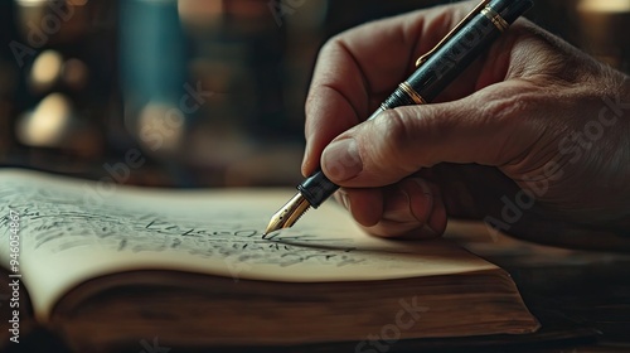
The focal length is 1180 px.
So how far away from us is pixel column 155, row 269 in this picture (inches)?
13.7
The gold nib at column 287, row 214 — depth (inches)?
16.5
Distance of pixel column 155, row 269 relative to the gold nib at column 287, row 214 (inches)?
3.2
Which of pixel column 6, row 126 or pixel column 437, row 139 is the shorter distance from the camera?
pixel column 437, row 139
what depth is pixel column 289, row 88 at
In inches, please.
22.6
